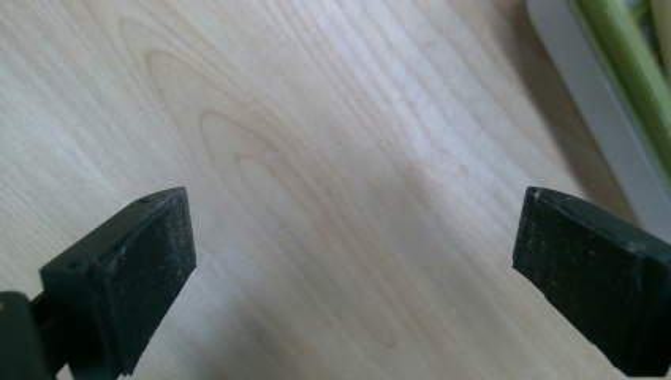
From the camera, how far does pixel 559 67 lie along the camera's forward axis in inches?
5.12

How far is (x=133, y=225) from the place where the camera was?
0.227ft

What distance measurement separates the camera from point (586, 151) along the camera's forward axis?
13.8cm

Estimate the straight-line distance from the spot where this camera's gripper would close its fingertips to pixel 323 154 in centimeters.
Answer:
3.4

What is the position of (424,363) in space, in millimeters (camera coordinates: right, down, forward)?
(39, 75, 149)

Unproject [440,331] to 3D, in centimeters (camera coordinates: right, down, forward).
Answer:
(4.5, 6.1, 14.7)

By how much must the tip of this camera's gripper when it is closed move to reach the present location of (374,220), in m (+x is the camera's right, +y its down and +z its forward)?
(0.007, 0.006, 0.028)

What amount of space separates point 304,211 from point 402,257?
4.5cm

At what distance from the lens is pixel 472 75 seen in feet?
0.438

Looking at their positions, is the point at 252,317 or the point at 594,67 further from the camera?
the point at 252,317

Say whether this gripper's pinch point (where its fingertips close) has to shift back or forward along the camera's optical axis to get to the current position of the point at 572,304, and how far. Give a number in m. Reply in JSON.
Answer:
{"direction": "back", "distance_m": 0.036}

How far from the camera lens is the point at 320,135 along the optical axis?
13.6 cm

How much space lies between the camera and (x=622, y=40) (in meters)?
0.107

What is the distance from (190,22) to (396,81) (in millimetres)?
81

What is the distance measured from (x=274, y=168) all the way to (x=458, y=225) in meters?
0.078

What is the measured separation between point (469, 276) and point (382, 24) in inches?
4.22

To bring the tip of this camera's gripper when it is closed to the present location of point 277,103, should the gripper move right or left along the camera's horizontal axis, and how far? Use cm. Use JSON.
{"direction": "left", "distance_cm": 3.1}

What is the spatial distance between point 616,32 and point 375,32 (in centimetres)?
7.7

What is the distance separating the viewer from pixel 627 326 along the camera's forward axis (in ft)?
0.209

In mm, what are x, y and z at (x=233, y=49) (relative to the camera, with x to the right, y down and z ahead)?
(-39, -53, 131)

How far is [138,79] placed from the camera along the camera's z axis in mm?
131

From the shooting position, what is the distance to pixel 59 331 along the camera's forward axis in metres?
0.057

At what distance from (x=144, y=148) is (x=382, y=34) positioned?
102 mm
